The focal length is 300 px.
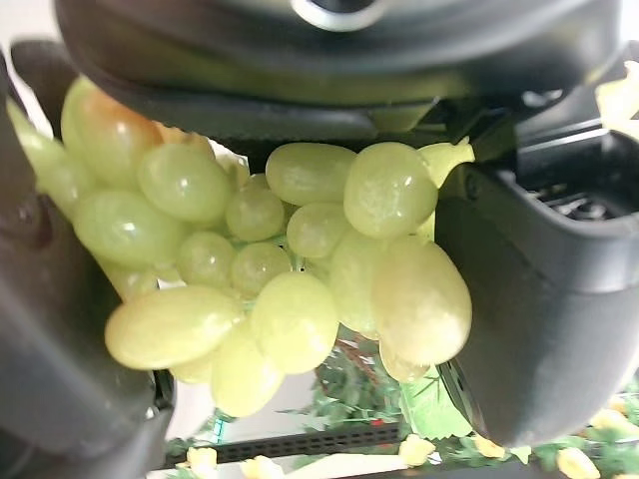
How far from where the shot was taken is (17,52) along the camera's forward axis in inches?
3.15

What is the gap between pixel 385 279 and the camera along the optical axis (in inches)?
2.67

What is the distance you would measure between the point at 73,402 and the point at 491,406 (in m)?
0.099

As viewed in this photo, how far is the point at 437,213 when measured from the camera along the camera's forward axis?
7.0 cm

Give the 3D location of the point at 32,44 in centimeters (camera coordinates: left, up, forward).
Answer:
(8.2, 5.5, 8.0)

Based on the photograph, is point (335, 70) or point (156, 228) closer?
point (335, 70)

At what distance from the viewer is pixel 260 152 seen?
8.7 centimetres

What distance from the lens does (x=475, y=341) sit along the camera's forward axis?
0.225 feet

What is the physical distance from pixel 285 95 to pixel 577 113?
50 mm

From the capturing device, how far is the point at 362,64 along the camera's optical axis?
1.81 inches

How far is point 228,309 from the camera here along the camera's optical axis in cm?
8.1

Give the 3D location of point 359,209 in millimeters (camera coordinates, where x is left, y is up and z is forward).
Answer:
(-6, 9, 69)

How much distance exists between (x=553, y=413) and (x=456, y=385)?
0.078 ft

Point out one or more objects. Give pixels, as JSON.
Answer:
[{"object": "grapes", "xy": [281, 270]}]

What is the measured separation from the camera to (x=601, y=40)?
43 mm

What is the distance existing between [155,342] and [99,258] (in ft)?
0.091

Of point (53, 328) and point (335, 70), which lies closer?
point (335, 70)

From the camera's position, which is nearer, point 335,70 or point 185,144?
point 335,70
